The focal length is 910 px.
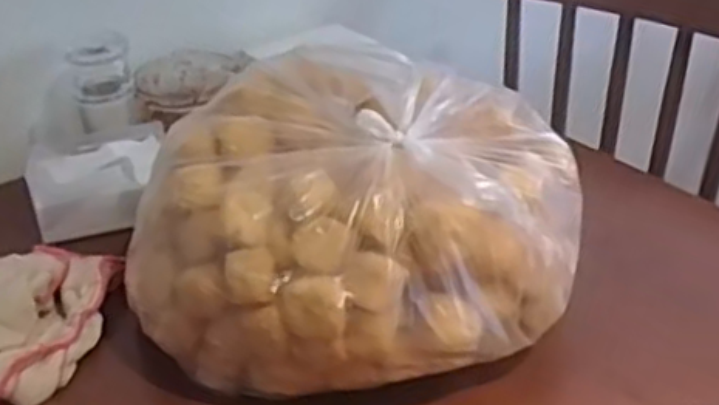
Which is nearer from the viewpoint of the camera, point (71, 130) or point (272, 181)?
point (272, 181)

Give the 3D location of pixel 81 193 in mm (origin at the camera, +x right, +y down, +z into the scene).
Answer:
(-235, -7, 753)

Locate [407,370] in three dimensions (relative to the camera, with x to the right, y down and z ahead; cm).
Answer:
(2.9, 10.4, 57.8)

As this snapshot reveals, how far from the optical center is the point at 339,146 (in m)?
0.577

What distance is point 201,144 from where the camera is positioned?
23.11 inches

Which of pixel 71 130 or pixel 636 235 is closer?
pixel 636 235

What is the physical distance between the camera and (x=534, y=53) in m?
1.040

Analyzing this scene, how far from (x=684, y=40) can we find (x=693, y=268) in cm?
33.1

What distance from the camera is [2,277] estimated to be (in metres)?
0.634

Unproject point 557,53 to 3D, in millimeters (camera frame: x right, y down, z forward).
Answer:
(217, -165, 1032)

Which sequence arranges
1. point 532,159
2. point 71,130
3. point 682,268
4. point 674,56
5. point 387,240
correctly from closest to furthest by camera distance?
point 387,240
point 532,159
point 682,268
point 71,130
point 674,56

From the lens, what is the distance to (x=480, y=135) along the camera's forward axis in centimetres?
61.1

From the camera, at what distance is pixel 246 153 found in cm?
58.7

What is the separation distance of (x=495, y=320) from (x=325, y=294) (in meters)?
0.109

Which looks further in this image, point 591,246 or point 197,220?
point 591,246

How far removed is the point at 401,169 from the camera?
22.11 inches

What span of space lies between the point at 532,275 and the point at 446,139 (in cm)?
10.1

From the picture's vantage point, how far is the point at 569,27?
3.324 ft

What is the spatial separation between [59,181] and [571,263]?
41.1 centimetres

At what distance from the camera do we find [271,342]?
21.63 inches

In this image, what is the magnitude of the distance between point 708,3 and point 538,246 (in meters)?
0.469

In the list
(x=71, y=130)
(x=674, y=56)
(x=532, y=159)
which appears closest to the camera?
(x=532, y=159)
